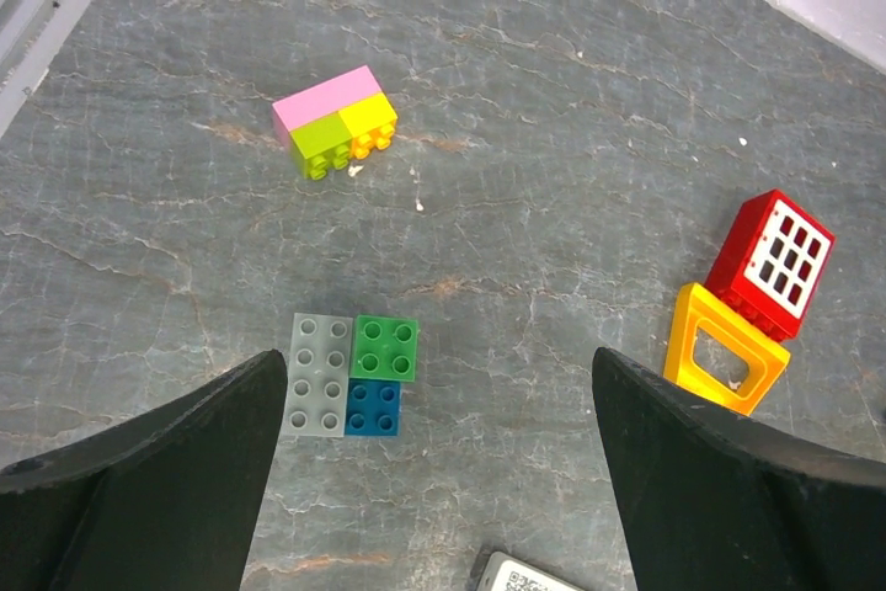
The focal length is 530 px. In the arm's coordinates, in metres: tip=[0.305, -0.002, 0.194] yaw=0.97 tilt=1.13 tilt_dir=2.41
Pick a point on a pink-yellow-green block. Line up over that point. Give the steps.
Pink-yellow-green block: at (335, 120)
Spot straight below the gripper: (364, 392)
Offset right in the picture ≈ -0.023 m
Offset up in the picture ≈ 0.158 m
Picture right, in the arm's axes = (cos(yaw), sin(yaw)) = (cos(0.97), sin(0.97)) = (0.565, 0.825)
Picture up, in the arm's axes = (-sin(yaw), cos(yaw)) = (-0.825, 0.565)
Move = offset right × picture right + offset up × picture up = -0.023 × (0.565, 0.825) + 0.158 × (-0.825, 0.565) = (-0.143, 0.070) m
New position = tip + move = (0.305, -0.002) + (-0.143, 0.070) = (0.162, 0.068) m
Distance to move = √((-0.143)² + 0.070²) = 0.159 m
Lined up before moving (within 0.02 m)? 0.159 ≥ 0.02, so no
